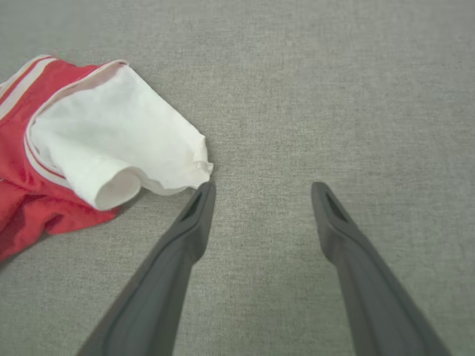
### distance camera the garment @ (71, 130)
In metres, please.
0.139 metres

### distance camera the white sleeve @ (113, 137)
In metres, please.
0.156 metres

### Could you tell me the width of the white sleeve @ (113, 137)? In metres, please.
0.098 metres

